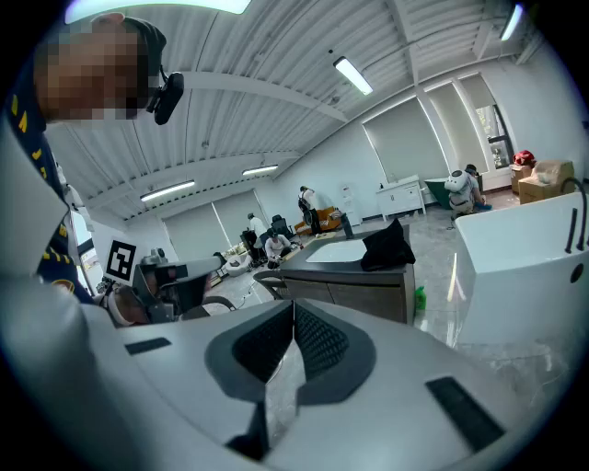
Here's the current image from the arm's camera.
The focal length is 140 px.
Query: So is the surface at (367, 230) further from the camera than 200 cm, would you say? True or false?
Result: True
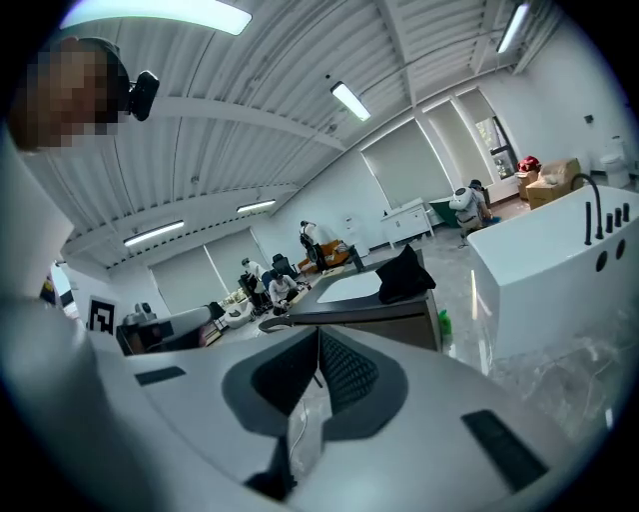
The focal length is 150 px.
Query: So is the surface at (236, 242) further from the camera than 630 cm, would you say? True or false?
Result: False
